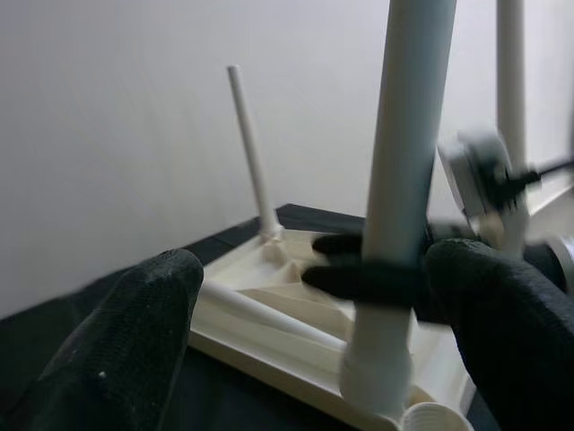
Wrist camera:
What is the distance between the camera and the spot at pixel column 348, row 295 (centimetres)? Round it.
I'd estimate 22 cm.
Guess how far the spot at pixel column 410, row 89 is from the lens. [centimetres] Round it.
Roughly 18 cm from the viewpoint.
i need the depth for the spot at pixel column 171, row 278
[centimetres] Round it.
I'd estimate 8 cm.
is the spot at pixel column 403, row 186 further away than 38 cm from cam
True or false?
False.
